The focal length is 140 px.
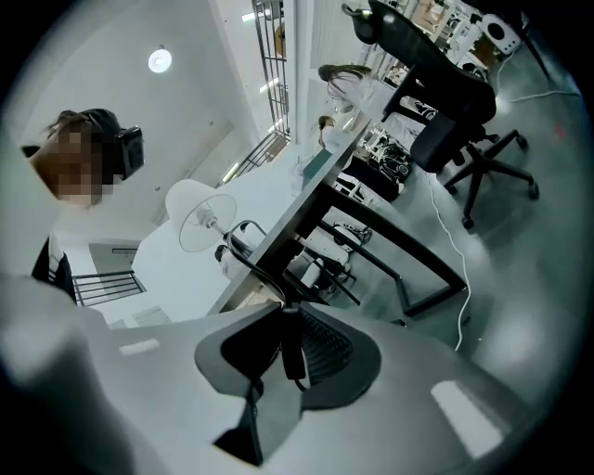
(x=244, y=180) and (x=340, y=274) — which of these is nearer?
(x=340, y=274)

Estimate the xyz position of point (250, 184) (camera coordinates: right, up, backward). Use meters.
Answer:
(-0.793, 0.930, -2.435)

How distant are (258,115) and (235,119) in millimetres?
943

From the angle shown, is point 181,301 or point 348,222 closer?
point 348,222

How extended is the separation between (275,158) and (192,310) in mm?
4668

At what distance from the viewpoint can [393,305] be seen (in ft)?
2.285

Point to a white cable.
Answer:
(469, 293)

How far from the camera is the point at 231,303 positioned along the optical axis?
0.838 feet

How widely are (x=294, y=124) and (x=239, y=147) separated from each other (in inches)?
155.73

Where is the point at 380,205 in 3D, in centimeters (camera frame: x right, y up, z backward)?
(131.9, 44.3, -190.0)

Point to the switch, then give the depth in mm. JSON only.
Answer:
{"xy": [291, 351], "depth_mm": 96}

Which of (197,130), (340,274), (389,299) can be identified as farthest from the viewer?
(197,130)

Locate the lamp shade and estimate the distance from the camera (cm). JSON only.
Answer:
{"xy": [206, 218], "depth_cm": 38.5}

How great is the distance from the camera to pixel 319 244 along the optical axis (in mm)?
1809

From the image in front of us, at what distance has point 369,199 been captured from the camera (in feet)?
8.262

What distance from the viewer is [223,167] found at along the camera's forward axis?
619.0 cm

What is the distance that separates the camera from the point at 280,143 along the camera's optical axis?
434.5cm

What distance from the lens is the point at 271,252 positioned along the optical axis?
0.946 feet

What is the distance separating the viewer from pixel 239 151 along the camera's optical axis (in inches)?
244.33

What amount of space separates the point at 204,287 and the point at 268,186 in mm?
2099
